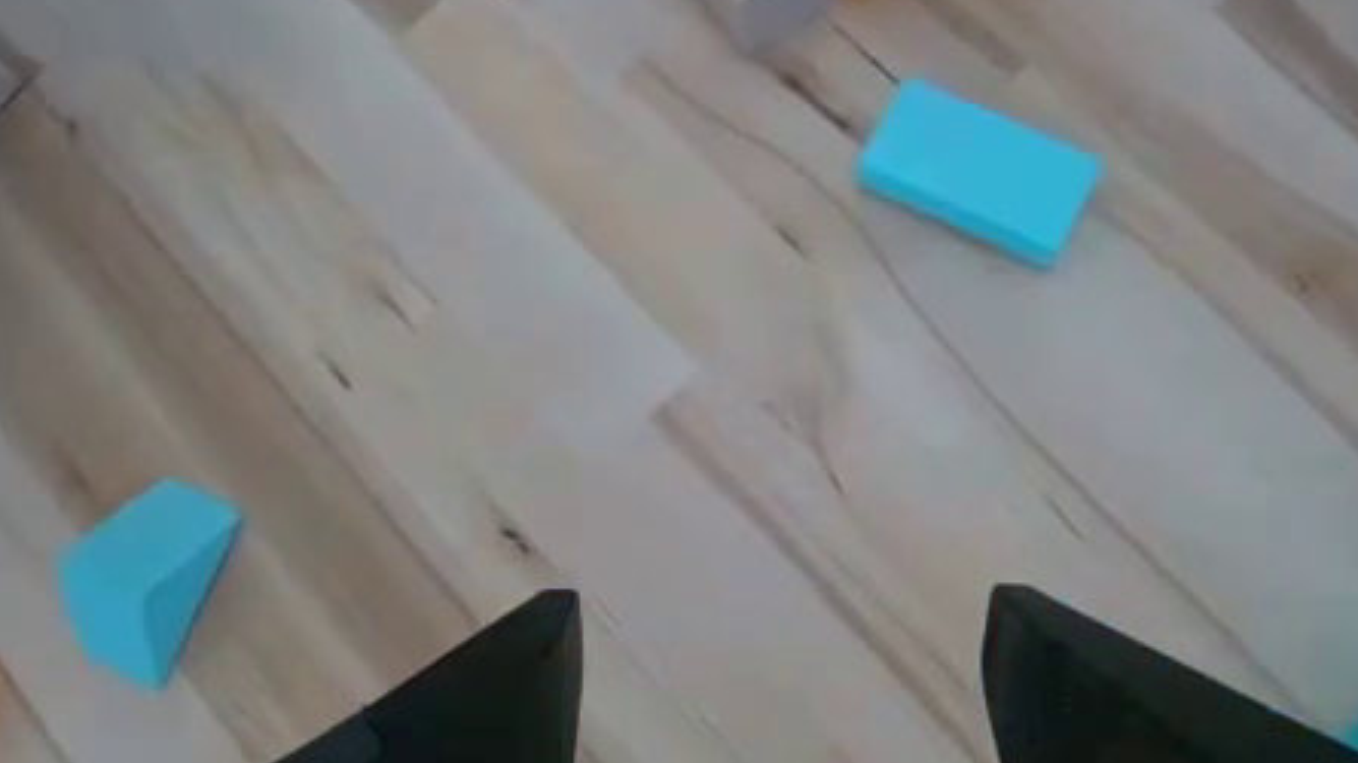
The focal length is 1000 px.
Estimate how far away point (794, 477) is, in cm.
28.1
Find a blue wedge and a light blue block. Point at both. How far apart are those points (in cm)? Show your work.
Blue wedge: pixel (154, 572), depth ≈ 27.8 cm
Light blue block: pixel (978, 166), depth ≈ 27.3 cm
Offset across the image ≈ 25.7 cm
Depth offset = 27.8 − 27.3 = 0.5 cm
Total distance = √(offset across the image² + depth offset²) = √(25.7² + 0.5²) = 25.7 cm
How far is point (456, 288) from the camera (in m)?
0.304
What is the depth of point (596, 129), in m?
0.306
